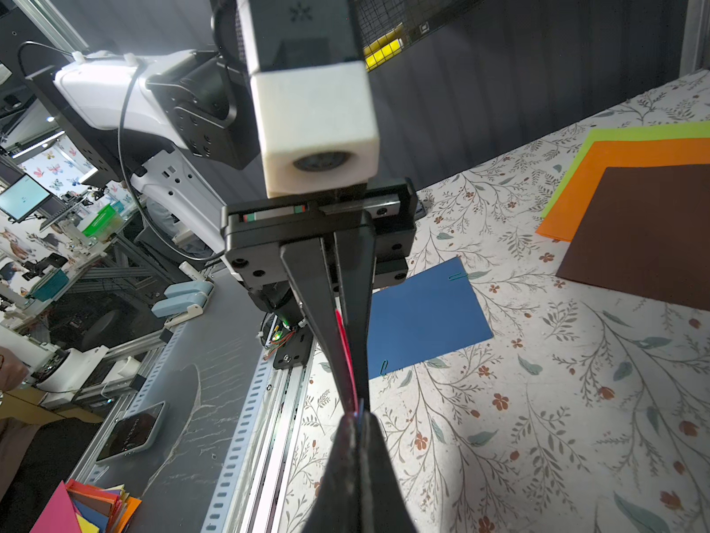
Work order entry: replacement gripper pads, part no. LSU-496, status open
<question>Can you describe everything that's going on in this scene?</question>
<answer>A robot arm with a long, dark two-fingered gripper reaches over a table covered in a white cloth with a floral and leaf pattern. Flat coloured sheets in blue, green, orange and brown lie on the cloth, and more colourful sheets are piled at the lower left. Behind it is a dark grey partition, with a cluttered workspace and a lit screen off to the left.</answer>
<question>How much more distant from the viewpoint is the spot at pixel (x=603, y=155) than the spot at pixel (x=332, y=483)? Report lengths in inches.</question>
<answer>The gap is 15.4 inches.</answer>
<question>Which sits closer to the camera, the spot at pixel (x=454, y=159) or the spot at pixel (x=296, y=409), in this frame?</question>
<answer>The spot at pixel (x=296, y=409) is closer.</answer>
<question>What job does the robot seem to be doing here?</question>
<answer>It seems to be handling or arranging coloured sheets on the table.</answer>
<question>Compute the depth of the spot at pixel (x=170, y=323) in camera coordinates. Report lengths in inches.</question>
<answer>Maybe 33.5 inches.</answer>
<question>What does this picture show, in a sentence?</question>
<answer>It shows a robotic gripper over a flower-patterned tabletop with several coloured sheets lying on it, in a busy workshop or lab.</answer>
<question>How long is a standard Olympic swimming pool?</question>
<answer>50 metres</answer>
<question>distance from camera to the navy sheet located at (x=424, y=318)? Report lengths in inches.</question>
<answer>Roughly 17.2 inches.</answer>
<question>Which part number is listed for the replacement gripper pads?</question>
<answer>The part number listed is LSU-496.</answer>
